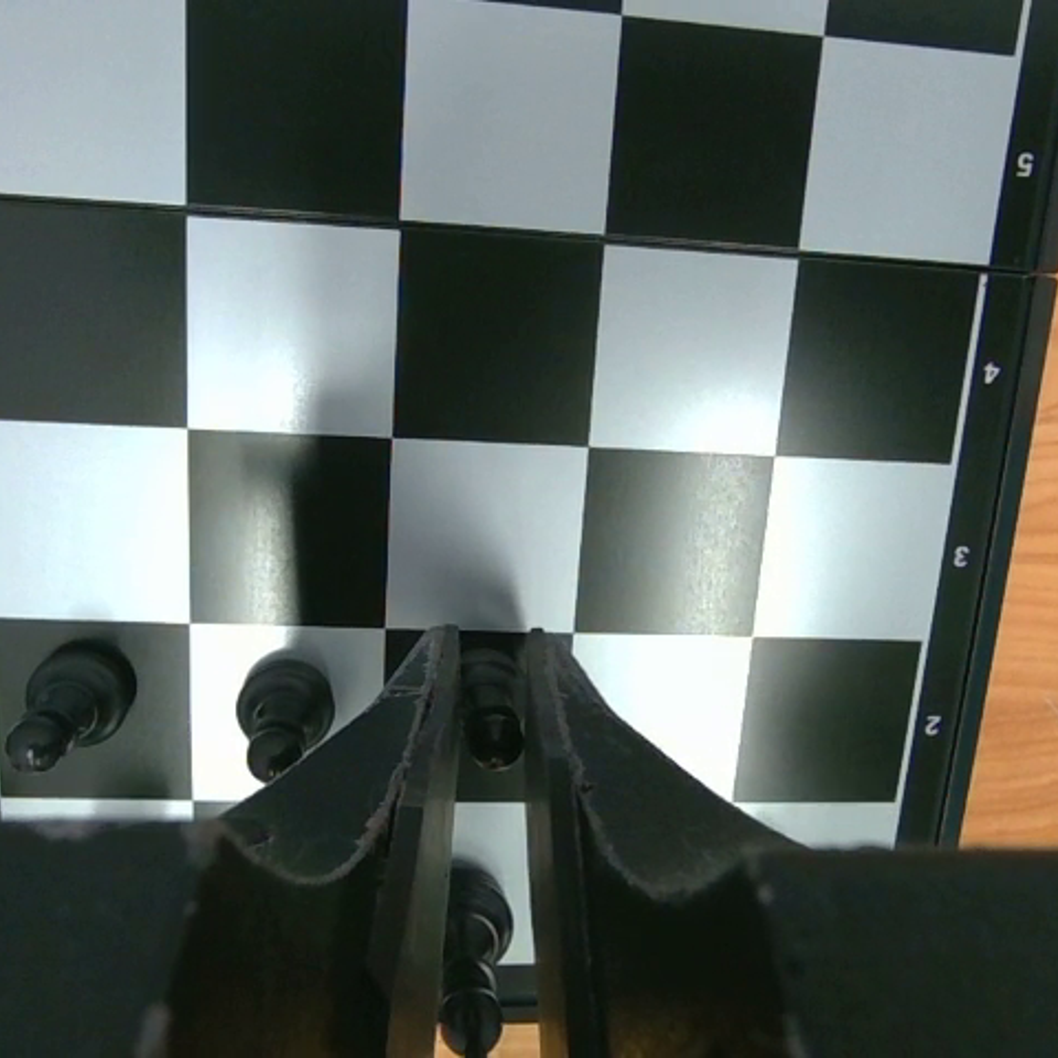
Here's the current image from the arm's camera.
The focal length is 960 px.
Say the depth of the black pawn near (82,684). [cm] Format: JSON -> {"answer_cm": 14.9}
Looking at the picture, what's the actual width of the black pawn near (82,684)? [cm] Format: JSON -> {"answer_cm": 1.5}
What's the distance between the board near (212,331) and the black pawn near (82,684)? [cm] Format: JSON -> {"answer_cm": 5.9}
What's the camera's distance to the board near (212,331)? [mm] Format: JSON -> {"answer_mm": 145}
